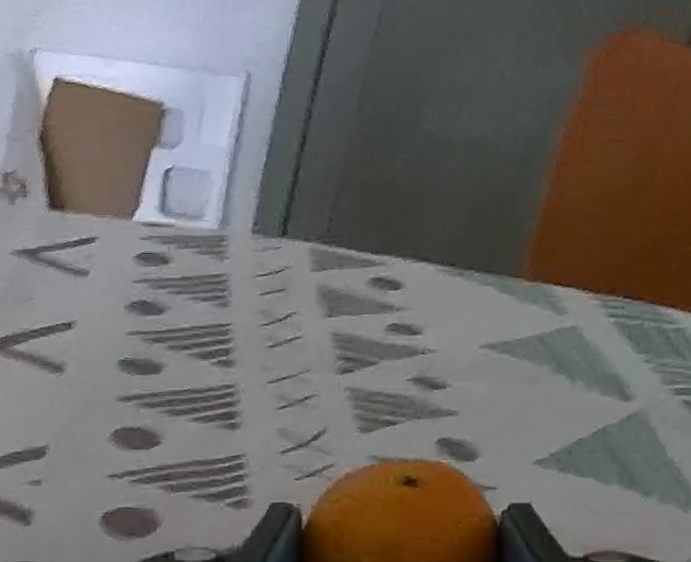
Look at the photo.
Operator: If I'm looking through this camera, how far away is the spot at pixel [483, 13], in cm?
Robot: 157.0cm.
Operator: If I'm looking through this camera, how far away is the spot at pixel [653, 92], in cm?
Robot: 70.0cm.
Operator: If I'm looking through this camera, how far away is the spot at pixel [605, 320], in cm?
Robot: 45.8cm.
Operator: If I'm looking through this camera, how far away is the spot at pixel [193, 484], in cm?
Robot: 26.4cm.
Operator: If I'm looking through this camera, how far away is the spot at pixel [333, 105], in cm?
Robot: 163.7cm.
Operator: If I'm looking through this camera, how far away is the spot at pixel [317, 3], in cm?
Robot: 153.3cm.
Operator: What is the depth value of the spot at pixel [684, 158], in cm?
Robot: 72.0cm.
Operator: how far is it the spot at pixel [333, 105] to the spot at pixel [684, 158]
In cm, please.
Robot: 101.4cm.
